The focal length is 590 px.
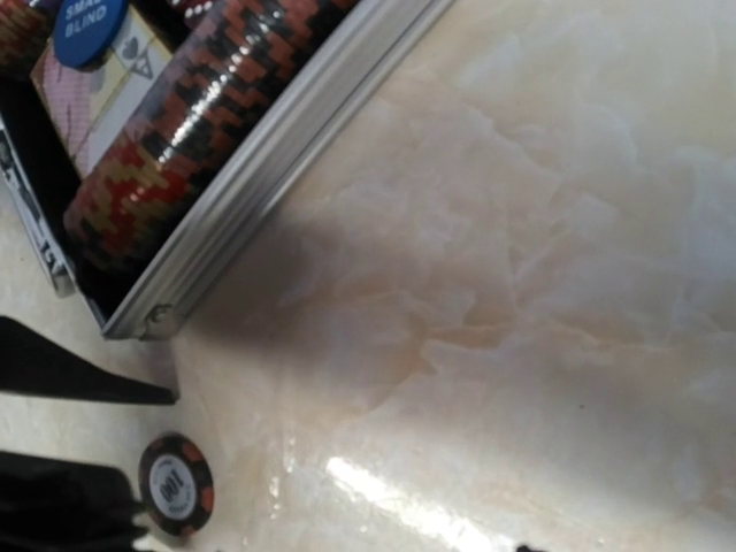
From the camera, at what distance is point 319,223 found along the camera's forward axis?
0.642ft

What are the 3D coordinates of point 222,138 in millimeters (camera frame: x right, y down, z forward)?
(-44, -43, 178)

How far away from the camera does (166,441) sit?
222 millimetres

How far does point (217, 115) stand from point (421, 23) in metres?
0.070

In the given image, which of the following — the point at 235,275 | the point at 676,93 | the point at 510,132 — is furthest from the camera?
the point at 235,275

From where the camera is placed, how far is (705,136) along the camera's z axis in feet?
0.461

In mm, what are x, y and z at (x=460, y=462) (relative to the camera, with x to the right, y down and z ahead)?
(29, 55, 167)

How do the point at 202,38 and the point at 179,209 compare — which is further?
the point at 179,209

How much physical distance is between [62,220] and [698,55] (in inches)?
8.81

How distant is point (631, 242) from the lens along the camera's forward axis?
148mm

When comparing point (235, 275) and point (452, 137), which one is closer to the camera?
point (452, 137)

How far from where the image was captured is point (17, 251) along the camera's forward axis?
0.939 feet

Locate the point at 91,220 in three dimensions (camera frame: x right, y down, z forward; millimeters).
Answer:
(-91, -19, 187)

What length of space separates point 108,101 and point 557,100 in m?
0.167

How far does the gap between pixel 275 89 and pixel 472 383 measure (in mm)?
106

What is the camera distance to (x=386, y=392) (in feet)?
0.589

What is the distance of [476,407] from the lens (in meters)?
0.166

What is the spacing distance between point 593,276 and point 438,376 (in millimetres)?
53

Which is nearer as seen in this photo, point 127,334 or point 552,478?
point 552,478

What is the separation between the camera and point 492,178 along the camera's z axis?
0.168m

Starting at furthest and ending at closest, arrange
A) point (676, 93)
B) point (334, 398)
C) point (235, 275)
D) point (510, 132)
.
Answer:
point (235, 275), point (334, 398), point (510, 132), point (676, 93)

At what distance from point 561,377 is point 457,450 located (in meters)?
0.038

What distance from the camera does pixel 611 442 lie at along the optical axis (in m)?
0.147
